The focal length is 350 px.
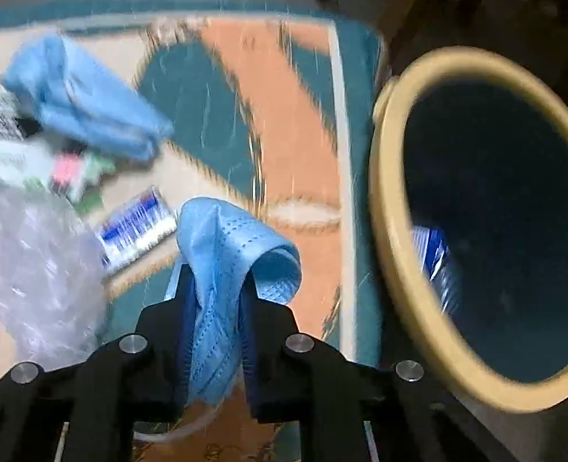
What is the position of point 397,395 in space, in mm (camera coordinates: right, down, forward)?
(27, 37, 71)

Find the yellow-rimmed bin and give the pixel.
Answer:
(387, 185)

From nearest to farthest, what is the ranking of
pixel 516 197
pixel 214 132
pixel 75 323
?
pixel 75 323, pixel 214 132, pixel 516 197

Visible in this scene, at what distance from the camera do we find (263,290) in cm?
12.4

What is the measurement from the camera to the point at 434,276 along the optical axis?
1.320 feet

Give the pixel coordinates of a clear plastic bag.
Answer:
(38, 271)

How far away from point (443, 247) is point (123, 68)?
39.7 cm

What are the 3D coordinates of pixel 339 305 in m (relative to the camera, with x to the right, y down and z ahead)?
(0.030, 0.040, 0.184)

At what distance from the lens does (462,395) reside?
0.155m

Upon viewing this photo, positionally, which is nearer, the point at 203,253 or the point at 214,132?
the point at 203,253

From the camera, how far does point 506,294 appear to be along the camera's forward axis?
328 millimetres

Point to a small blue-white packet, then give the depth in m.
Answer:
(135, 231), 0.174 m

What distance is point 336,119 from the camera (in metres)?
0.221

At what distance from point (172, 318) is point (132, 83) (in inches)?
7.56

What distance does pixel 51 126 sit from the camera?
148 millimetres

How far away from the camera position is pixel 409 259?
0.166 m

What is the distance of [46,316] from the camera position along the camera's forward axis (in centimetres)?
12.6

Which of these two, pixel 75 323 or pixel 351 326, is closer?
pixel 75 323

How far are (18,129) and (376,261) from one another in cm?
23.3

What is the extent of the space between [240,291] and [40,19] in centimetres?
31.4
